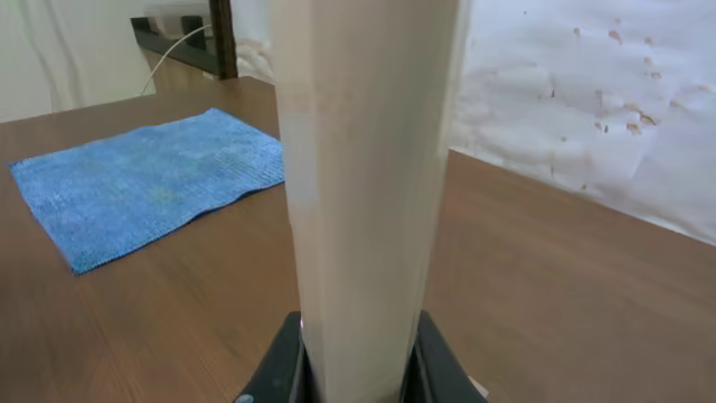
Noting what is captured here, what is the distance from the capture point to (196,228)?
0.385 meters

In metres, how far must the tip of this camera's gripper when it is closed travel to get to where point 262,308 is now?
0.223

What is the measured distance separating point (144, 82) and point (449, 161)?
134.0 centimetres

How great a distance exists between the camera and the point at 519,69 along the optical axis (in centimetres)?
45.4

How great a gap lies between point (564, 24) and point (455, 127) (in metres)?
0.183

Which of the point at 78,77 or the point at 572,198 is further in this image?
the point at 78,77

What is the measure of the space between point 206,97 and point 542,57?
608 mm

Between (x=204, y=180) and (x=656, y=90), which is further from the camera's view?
(x=204, y=180)

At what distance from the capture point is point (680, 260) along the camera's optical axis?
35.7cm

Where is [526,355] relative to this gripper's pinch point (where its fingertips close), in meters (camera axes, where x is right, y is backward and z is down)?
(0.125, -0.169, 0.081)

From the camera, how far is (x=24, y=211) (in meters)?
0.407

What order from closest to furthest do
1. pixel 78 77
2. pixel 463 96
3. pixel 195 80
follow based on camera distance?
1. pixel 463 96
2. pixel 195 80
3. pixel 78 77

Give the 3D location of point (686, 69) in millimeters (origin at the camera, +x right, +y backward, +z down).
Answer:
(318, -351, -129)

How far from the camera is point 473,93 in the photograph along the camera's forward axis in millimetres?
506

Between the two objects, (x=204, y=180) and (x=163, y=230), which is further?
(x=204, y=180)

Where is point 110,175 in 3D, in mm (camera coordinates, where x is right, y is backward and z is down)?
(-319, -472, -38)

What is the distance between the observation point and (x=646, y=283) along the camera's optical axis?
0.330 meters

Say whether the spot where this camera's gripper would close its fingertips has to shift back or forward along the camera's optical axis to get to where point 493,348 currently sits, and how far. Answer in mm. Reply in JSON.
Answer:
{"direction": "forward", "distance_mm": 173}

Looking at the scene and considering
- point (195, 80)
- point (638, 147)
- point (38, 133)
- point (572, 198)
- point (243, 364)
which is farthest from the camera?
point (195, 80)

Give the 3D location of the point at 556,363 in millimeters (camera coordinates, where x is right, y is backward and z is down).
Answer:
(145, -263, 115)

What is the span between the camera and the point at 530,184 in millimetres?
474

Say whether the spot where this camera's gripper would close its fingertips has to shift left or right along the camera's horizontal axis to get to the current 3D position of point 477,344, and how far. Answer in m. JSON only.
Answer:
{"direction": "right", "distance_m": 0.091}

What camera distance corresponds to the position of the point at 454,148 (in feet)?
1.829

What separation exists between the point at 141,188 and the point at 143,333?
0.751 feet

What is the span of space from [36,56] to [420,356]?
158.3 cm

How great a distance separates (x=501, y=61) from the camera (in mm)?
465

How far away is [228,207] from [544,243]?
34.5 cm
